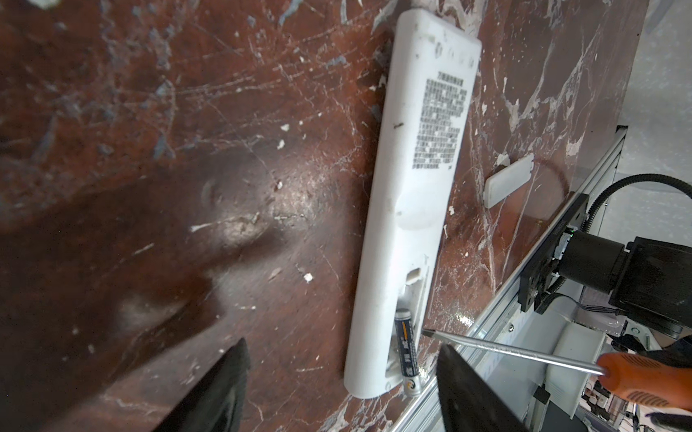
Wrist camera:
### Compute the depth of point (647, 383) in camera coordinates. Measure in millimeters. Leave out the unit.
149

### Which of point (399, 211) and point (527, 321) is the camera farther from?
point (527, 321)

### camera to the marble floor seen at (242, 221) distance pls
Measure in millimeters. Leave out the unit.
102

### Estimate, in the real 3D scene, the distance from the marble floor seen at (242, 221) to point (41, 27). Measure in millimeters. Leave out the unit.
66

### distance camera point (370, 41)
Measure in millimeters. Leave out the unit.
114

